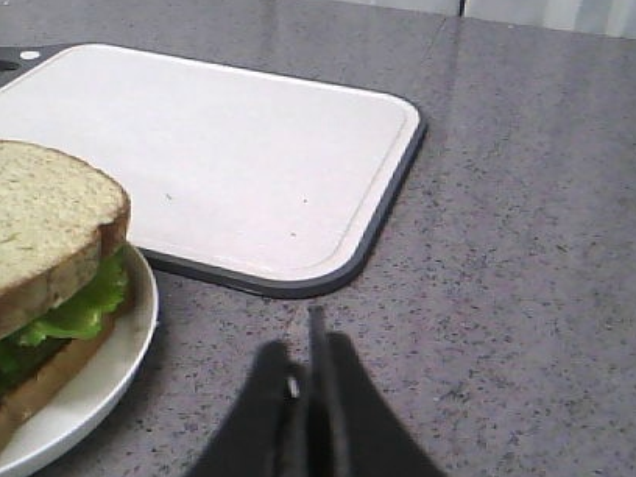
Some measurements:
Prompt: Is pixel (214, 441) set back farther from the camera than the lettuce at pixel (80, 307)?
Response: no

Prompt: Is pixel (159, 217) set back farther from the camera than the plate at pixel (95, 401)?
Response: yes

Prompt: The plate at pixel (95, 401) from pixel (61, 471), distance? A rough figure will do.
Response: 3 centimeters

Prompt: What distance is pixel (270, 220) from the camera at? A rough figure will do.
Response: 44 centimeters

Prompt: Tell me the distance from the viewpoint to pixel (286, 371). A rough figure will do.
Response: 10 centimeters

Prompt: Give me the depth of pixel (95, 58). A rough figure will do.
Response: 61 centimeters

